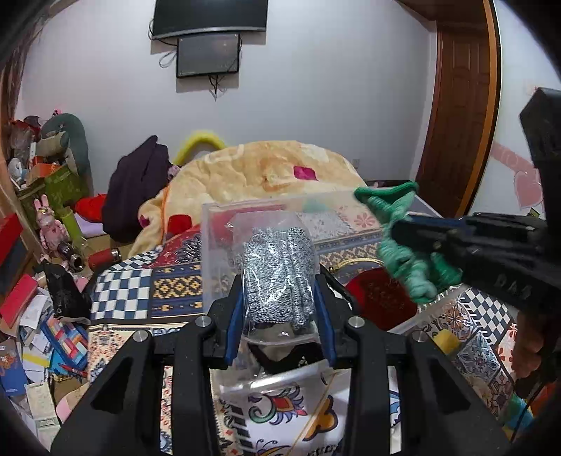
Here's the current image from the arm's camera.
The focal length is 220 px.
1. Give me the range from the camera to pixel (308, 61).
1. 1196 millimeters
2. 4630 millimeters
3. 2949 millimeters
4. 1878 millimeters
1. 1196 millimeters
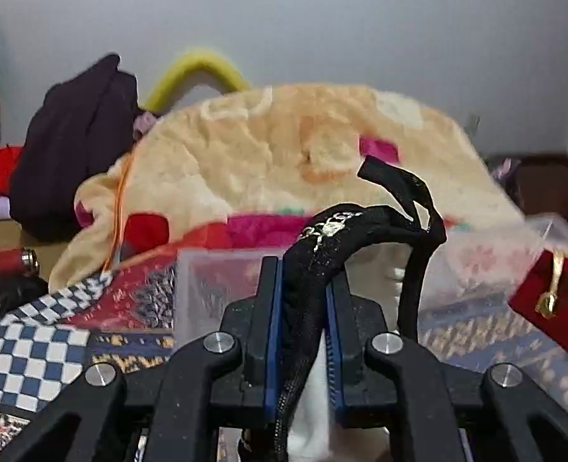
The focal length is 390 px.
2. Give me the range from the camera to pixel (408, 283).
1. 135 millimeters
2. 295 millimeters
1. 135 millimeters
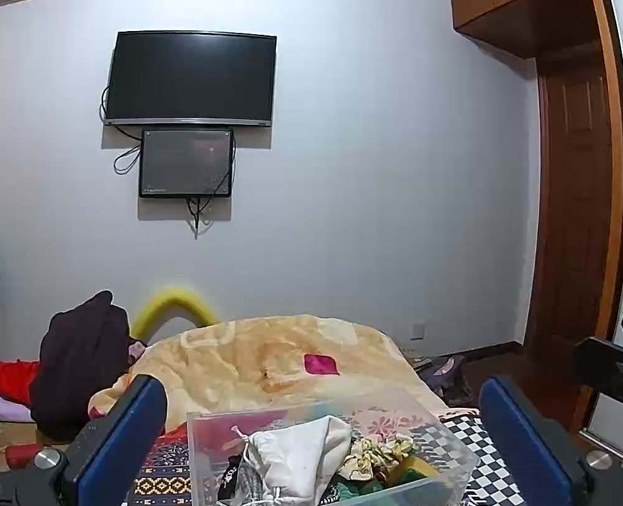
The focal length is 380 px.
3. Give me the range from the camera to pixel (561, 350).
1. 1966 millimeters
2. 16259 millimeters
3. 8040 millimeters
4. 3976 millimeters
1. 1966 millimeters
